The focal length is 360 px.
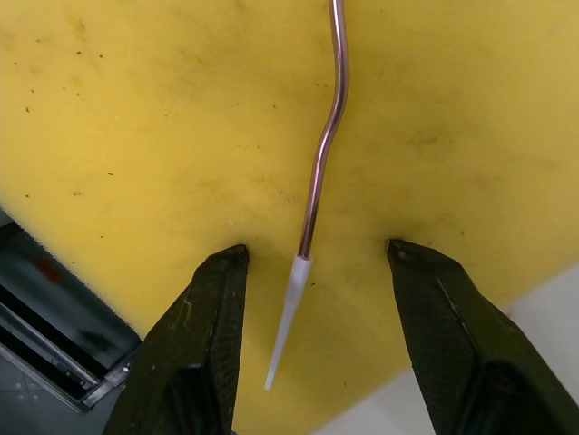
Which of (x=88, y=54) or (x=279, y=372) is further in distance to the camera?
(x=279, y=372)

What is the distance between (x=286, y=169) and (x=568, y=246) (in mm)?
82

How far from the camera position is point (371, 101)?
0.085m

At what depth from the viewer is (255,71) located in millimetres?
84

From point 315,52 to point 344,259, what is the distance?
5.4 centimetres

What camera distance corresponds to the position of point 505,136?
3.48 inches

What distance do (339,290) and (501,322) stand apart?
0.046 m

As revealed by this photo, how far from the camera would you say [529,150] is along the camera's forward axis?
8.9 cm

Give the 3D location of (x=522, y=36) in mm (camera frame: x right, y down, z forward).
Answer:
(53, -41, 80)

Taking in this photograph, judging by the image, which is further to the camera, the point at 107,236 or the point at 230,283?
the point at 107,236

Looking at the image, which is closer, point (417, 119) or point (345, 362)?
point (417, 119)

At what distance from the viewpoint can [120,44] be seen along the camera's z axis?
0.084 meters

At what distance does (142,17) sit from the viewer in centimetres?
8.2

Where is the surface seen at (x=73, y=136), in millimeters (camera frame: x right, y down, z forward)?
(-55, -21, 90)

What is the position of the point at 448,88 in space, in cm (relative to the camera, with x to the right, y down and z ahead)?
(3.8, -3.1, 8.4)

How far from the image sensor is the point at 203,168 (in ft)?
0.303

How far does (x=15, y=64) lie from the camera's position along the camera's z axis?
0.086 m

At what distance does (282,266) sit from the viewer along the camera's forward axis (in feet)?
0.333

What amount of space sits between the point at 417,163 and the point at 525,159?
28 millimetres

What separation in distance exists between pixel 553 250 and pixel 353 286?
0.057 m

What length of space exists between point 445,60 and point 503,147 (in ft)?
0.089
